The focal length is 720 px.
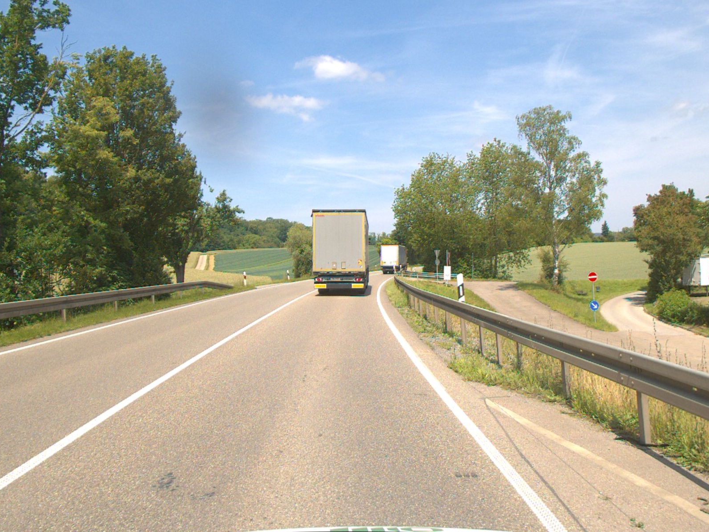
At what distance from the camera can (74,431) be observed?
6617 millimetres

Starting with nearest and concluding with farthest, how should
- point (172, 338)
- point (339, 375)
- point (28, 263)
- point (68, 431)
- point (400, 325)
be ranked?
point (68, 431), point (339, 375), point (172, 338), point (400, 325), point (28, 263)

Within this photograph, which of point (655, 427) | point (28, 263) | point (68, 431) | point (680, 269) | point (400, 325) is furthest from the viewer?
point (680, 269)

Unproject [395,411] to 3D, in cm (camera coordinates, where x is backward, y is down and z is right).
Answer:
(-755, 146, 44)

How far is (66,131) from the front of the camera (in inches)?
1222

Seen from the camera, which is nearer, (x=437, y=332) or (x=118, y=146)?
(x=437, y=332)

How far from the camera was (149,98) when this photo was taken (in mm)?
31218

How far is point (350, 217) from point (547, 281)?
4591cm

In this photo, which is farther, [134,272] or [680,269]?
[680,269]

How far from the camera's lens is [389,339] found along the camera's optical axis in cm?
1484

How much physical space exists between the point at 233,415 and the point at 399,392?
2.24 meters

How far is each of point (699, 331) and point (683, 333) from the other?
90 cm

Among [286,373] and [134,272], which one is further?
[134,272]

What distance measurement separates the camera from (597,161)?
60372 millimetres

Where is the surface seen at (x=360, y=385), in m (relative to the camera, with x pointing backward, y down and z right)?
(-9.23, 1.46, 0.07)

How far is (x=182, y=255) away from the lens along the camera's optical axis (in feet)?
210

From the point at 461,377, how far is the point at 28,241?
642 inches

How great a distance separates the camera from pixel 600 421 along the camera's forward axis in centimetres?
687

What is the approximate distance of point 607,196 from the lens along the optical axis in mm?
60478

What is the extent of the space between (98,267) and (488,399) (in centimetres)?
2303

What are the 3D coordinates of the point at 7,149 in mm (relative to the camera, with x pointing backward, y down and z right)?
(-21720, -3388, -10582)

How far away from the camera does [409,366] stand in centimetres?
1092

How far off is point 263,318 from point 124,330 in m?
4.49
